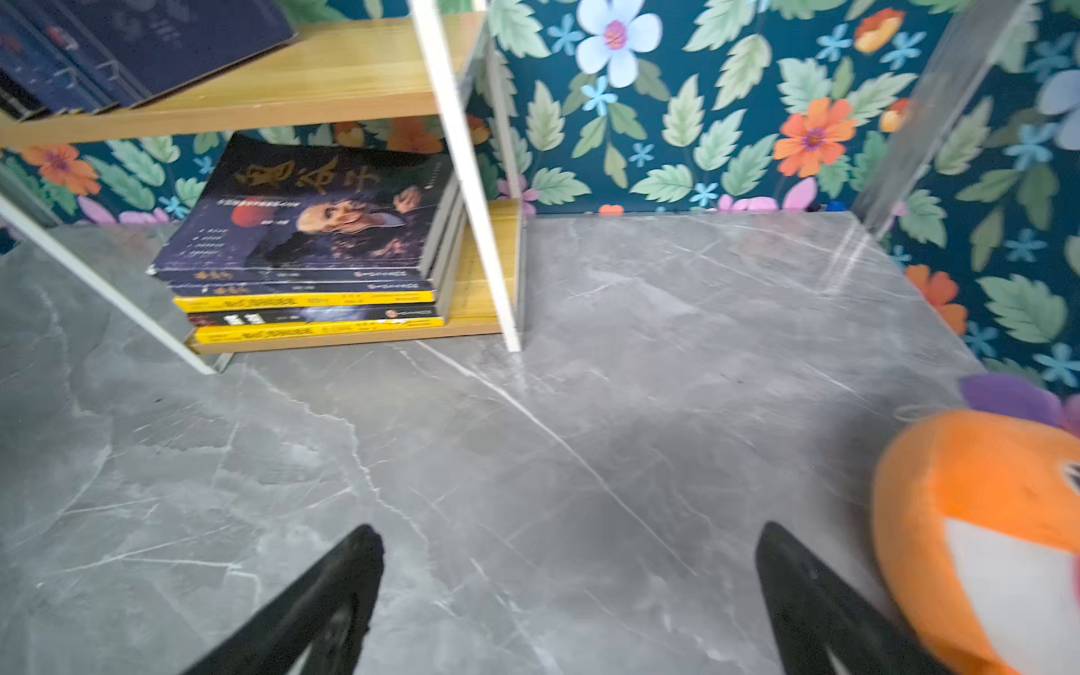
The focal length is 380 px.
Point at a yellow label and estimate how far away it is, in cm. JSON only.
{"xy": [226, 303], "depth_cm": 30.9}
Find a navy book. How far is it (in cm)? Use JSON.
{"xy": [298, 214], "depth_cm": 32.3}
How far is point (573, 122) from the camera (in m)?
0.460
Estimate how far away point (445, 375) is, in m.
0.343
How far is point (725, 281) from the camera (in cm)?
40.7
